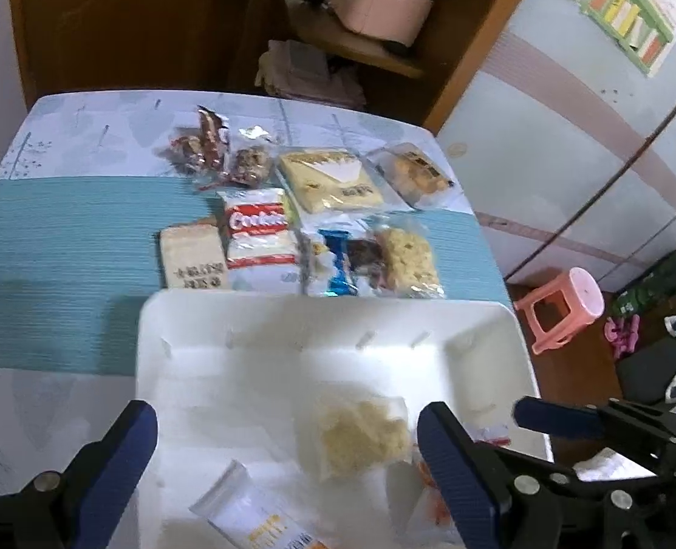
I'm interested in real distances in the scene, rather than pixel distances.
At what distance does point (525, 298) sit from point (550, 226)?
0.38 metres

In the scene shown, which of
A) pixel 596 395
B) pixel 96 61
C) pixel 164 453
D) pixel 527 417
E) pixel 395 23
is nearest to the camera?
pixel 527 417

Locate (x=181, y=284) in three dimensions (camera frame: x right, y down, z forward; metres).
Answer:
(-0.135, 0.007, 0.303)

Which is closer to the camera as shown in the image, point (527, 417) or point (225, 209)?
point (527, 417)

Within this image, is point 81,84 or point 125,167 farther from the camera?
point 81,84

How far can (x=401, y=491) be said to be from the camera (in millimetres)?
284

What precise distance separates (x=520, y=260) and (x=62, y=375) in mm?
1516

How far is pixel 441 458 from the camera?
0.09 metres

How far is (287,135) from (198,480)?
0.43 meters

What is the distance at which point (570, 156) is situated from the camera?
0.91 m

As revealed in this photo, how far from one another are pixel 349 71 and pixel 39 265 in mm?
1059

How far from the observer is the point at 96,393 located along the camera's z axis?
0.24m

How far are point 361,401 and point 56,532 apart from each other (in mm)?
273

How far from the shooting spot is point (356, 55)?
680 mm

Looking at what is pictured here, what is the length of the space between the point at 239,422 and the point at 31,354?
0.19m

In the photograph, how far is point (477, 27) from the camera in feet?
1.85

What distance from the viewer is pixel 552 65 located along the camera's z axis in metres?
0.65

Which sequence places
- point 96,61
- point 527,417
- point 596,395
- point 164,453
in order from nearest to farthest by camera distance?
point 527,417, point 164,453, point 96,61, point 596,395

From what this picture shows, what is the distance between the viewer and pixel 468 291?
0.45 m

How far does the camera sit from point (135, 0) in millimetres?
844

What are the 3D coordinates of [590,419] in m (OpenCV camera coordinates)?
(0.141, 0.073, 0.158)

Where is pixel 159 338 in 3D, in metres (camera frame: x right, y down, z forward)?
(-0.126, 0.045, 0.241)
